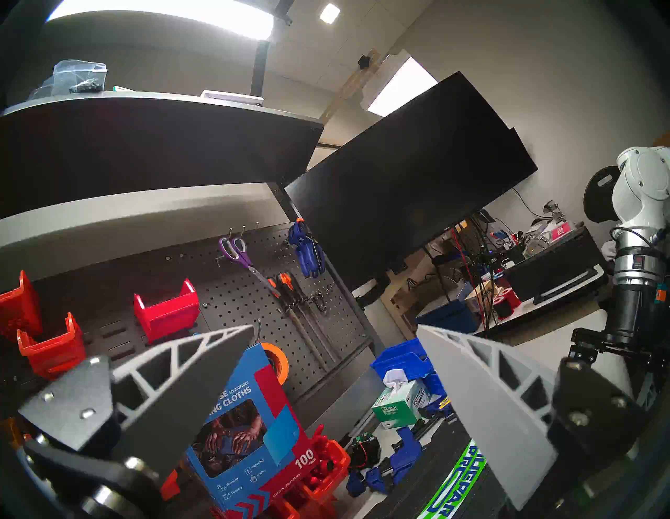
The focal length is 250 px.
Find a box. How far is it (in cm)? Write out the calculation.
Location: (396, 408)
Edge pixels: (374, 413), (430, 397)
Apparent span = √((430 − 374)² + (413 − 397)²) = 58 px
True span ≈ 16.2 cm
Distance from the camera = focal length × true span ÷ apparent span = 250 × 16.2 ÷ 58 = 69.8 cm
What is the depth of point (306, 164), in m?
0.992
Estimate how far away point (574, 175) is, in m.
1.582
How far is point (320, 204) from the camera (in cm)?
70.2
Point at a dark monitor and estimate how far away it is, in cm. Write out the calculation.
Location: (440, 157)
Edge pixels: (317, 238), (500, 118)
Apparent span = √((500 − 317)² + (238 − 118)²) = 219 px
True span ≈ 60.1 cm
Distance from the camera = focal length × true span ÷ apparent span = 250 × 60.1 ÷ 219 = 68.6 cm
